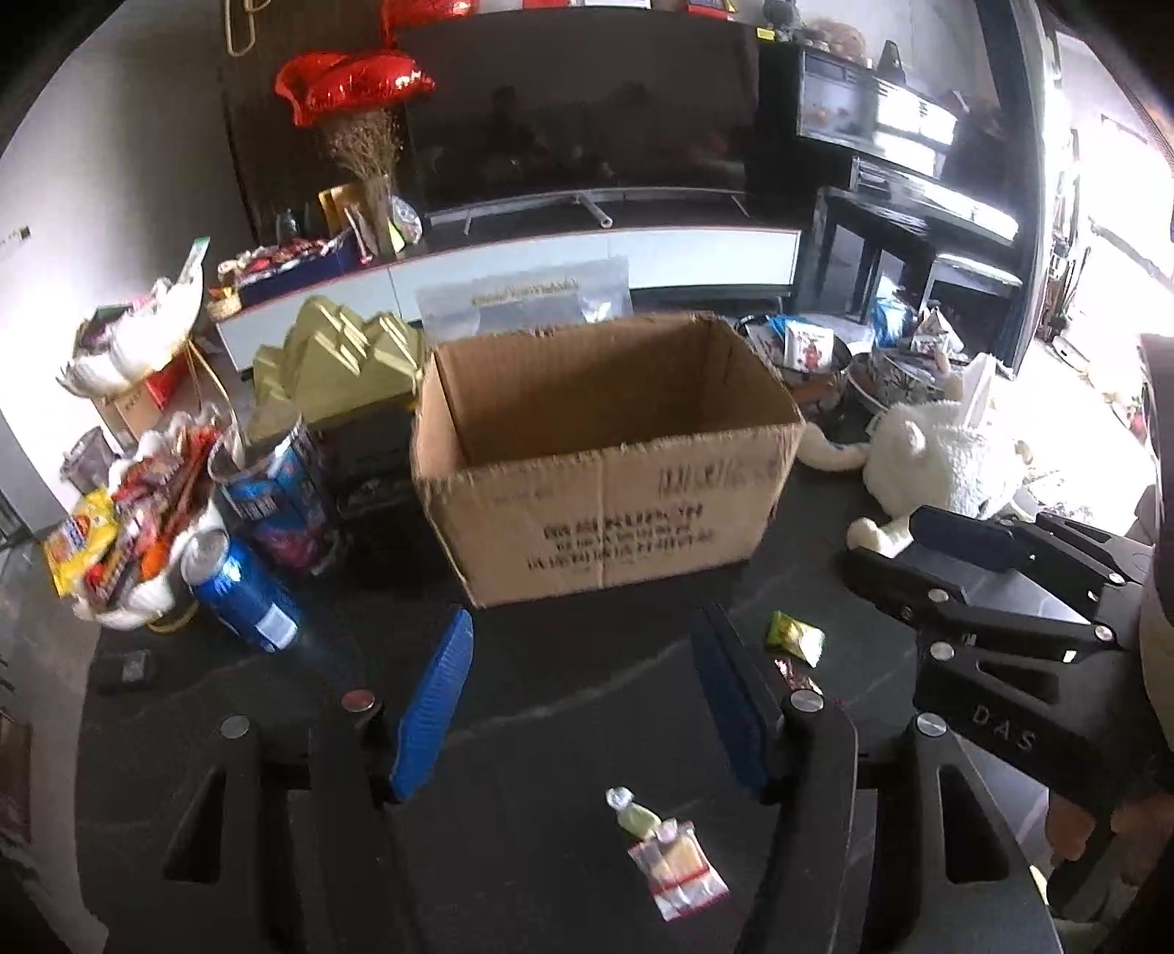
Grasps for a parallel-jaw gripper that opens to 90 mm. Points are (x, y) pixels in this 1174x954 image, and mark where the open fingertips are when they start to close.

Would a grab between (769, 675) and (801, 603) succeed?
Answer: Yes

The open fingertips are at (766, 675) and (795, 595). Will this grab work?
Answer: Yes

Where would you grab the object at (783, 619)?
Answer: [[784, 666], [799, 613]]

